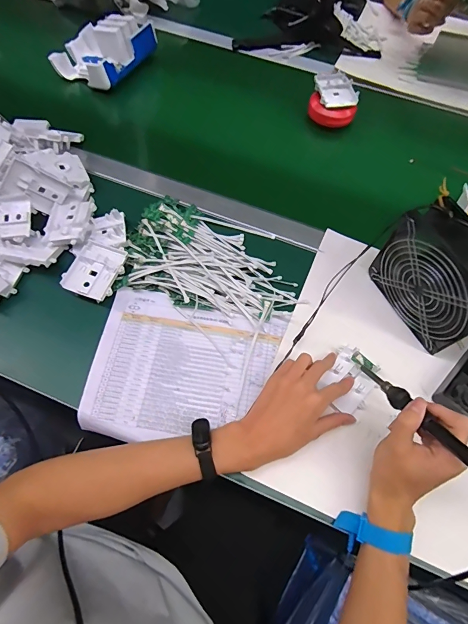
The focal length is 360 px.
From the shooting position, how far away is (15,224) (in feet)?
1.66

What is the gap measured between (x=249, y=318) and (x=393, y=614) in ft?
1.12

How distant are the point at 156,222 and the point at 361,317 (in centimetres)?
34.2

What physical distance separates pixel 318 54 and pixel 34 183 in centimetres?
64.1

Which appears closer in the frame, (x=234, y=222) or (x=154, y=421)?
(x=154, y=421)

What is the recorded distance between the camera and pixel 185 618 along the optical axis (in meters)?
0.45

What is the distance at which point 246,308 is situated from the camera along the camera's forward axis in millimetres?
499

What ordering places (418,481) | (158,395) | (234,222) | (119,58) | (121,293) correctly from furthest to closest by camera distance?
1. (119,58)
2. (234,222)
3. (121,293)
4. (158,395)
5. (418,481)

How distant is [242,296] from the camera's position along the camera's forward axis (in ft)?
1.64

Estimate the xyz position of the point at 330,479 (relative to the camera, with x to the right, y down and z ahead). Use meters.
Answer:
(0.113, 0.196, 0.420)

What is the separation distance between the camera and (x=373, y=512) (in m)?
0.37

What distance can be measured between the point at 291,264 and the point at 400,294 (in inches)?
6.18

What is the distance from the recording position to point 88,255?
512mm

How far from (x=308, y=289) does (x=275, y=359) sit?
0.12 metres

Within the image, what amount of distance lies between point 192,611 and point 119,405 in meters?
0.28

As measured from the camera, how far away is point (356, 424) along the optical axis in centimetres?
44.4

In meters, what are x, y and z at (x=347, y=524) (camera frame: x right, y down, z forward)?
(0.125, 0.234, 0.394)

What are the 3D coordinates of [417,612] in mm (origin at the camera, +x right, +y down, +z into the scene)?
(254, 415, 495)

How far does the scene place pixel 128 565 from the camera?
0.46 meters

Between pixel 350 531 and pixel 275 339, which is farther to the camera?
pixel 275 339

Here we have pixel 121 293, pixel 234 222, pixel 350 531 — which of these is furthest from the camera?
pixel 234 222

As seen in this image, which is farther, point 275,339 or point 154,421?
point 275,339

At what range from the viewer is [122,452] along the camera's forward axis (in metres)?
0.38
